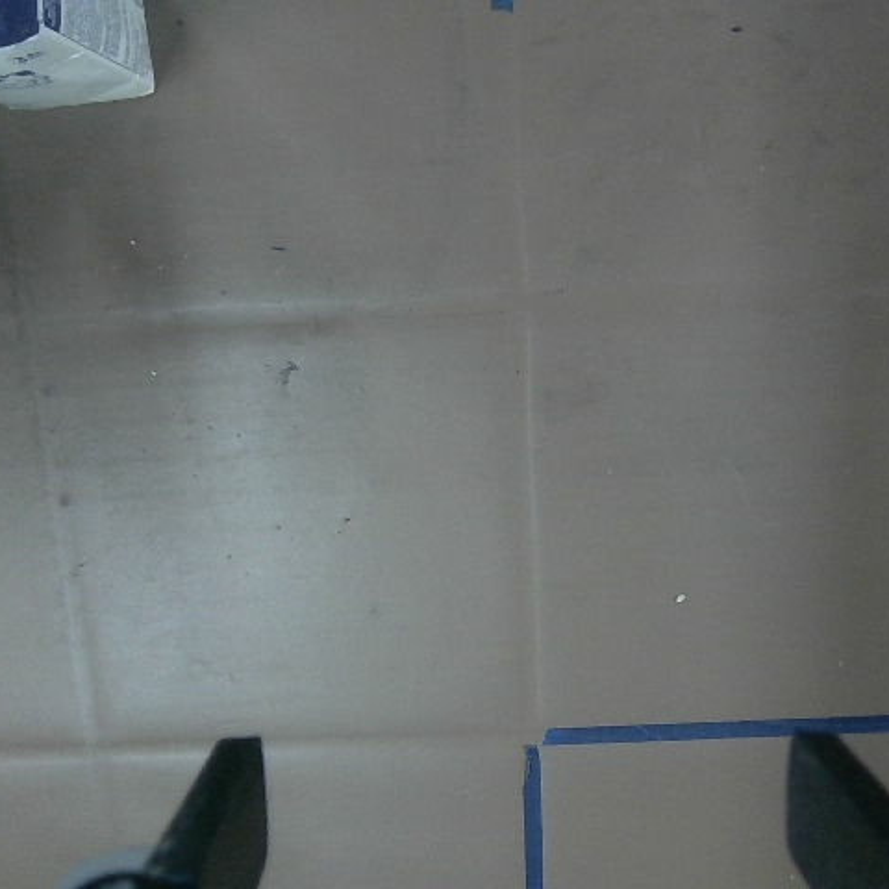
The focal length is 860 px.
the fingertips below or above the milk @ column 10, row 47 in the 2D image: below
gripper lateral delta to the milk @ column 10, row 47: left: 7.0in
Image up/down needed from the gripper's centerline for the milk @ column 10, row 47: up
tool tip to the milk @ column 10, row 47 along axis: 6.7in
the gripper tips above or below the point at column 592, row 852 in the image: above
